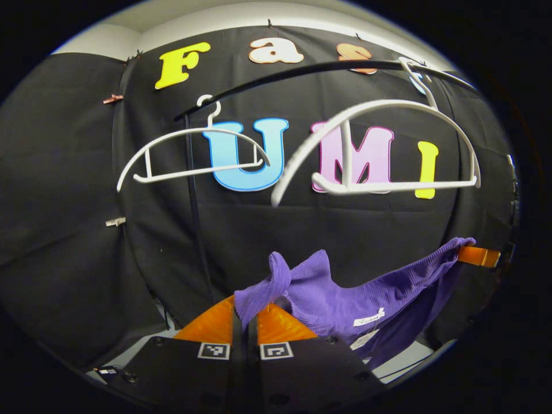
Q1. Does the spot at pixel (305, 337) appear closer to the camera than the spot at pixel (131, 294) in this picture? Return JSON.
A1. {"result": true}

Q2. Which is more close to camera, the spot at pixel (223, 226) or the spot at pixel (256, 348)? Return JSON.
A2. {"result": "spot at pixel (256, 348)"}

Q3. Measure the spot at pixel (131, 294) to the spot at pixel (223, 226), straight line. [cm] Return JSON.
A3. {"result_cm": 72}

